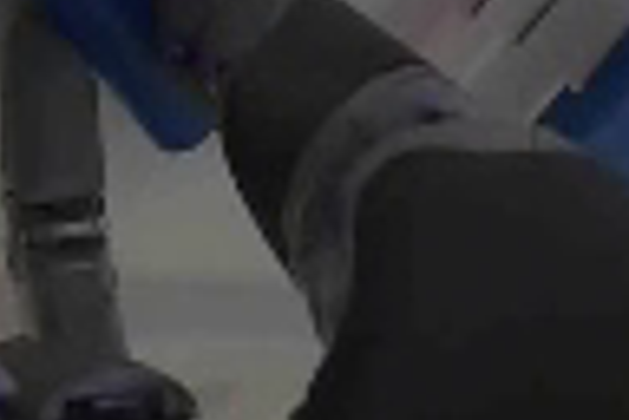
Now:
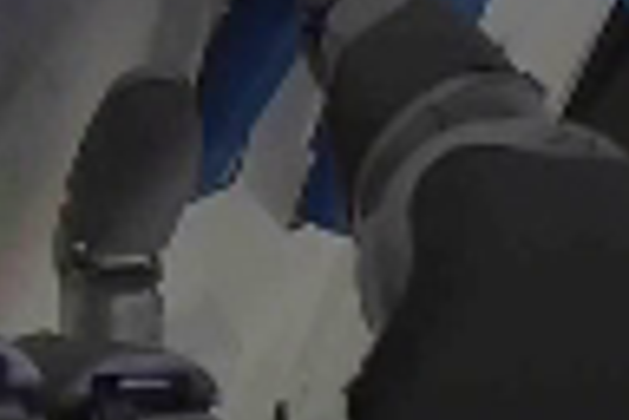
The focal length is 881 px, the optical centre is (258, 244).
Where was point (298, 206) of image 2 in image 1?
hidden
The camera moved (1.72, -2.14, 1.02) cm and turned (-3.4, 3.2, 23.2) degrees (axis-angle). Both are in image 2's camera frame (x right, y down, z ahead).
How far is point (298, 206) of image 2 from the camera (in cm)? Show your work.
Same point in image 1: hidden, so can't triangulate
Estimated depth ≈ 20.1 cm
